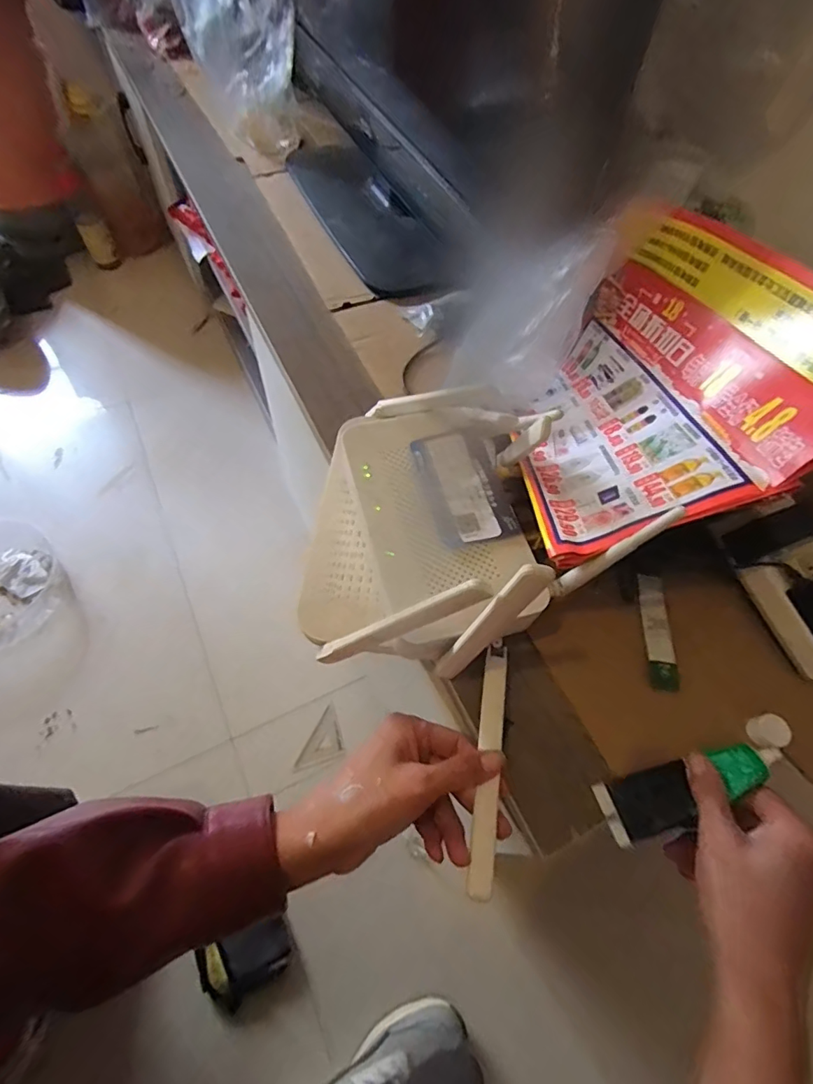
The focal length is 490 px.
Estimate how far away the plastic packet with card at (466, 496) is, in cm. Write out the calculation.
Edge pixels: (446, 435), (485, 542)
Actual size ~ 9.0 cm
Size in pixels = sqrt((485 - 446)**2 + (542 - 435)**2) = 114 px
Distance = focal length * actual size / size in pixels = 490 * 9.0 / 114 = 38.7 cm
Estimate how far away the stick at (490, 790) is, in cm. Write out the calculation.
Edge pixels: (496, 643), (478, 900)
Actual size ~ 17.8 cm
Size in pixels = sqrt((496 - 478)**2 + (900 - 643)**2) = 258 px
Distance = focal length * actual size / size in pixels = 490 * 17.8 / 258 = 33.8 cm
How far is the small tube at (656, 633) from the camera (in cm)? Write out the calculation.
Edge pixels: (650, 575), (666, 692)
Actual size ~ 9.6 cm
Size in pixels = sqrt((666 - 650)**2 + (692 - 575)**2) = 118 px
Distance = focal length * actual size / size in pixels = 490 * 9.6 / 118 = 39.9 cm
